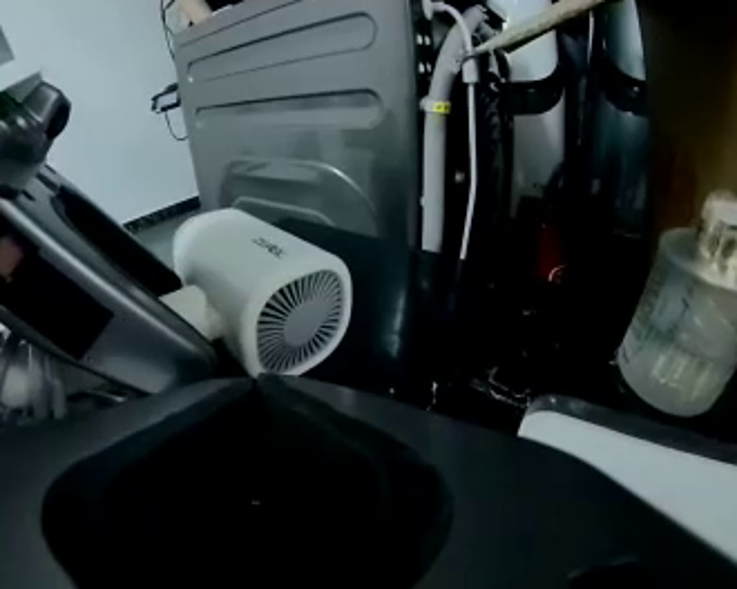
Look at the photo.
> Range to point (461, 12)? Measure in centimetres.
~38.5 cm
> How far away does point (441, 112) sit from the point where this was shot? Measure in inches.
~13.8 in
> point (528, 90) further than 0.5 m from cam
Yes
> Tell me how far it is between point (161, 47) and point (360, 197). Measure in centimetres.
~183.0 cm
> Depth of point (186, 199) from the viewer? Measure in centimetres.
~182.2 cm
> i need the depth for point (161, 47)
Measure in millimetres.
~1284 mm
